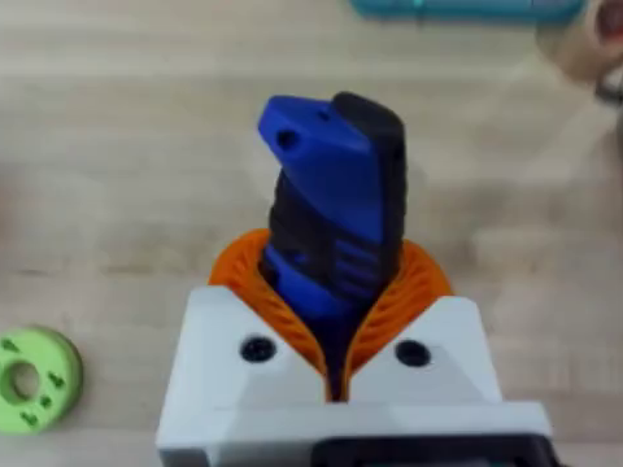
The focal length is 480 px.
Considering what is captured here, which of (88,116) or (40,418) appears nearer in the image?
(40,418)

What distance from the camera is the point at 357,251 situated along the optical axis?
170mm

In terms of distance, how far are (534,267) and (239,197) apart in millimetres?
295

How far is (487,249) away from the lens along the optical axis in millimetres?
460

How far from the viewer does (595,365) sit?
44.5 centimetres

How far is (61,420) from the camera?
44.9 cm

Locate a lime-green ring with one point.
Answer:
(26,380)

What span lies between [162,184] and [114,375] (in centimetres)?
18.8

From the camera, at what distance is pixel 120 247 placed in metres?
0.468

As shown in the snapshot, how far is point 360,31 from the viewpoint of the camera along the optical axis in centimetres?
48.3

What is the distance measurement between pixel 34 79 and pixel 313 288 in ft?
1.503

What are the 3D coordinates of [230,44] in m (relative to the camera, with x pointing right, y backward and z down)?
(-0.083, -0.486, -0.194)

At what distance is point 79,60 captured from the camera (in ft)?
1.603

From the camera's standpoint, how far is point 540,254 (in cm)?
45.8

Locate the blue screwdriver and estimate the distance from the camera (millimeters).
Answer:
(335, 222), 168 millimeters

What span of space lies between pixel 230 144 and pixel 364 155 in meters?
0.339

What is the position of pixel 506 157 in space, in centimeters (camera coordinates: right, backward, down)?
(19.4, -46.8, -7.6)
